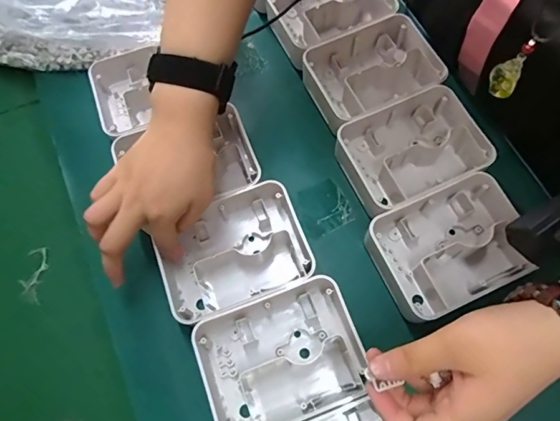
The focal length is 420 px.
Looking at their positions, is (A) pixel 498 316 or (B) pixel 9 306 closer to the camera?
(A) pixel 498 316

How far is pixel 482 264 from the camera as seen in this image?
38.9 cm

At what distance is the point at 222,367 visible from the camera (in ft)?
1.182

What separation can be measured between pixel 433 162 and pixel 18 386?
1.480ft

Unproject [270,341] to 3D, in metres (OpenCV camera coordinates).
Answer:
(-0.009, 0.115, 0.368)

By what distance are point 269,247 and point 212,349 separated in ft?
0.342

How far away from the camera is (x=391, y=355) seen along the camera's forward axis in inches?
9.74

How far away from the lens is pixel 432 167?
431 millimetres

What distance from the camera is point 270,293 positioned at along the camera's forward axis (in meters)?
0.352

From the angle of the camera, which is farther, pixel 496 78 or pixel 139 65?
pixel 139 65

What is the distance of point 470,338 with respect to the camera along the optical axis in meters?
0.230

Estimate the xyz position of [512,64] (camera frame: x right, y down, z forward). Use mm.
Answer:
(139, -87, 250)

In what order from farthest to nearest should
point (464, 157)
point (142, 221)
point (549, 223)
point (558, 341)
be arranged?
point (464, 157) > point (142, 221) > point (549, 223) > point (558, 341)

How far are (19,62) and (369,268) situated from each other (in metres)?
0.448

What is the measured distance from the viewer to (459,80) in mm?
468

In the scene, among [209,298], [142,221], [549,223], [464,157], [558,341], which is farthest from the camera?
[464,157]

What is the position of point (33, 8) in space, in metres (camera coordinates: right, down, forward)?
(-0.228, -0.187, 0.386)

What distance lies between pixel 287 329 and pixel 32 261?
0.262 metres

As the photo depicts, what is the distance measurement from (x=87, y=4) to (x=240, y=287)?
0.306 m

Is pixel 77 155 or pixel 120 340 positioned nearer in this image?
pixel 120 340

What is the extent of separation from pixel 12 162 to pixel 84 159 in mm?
92

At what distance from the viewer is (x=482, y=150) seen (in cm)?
39.9

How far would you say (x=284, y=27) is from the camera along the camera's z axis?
47.9cm
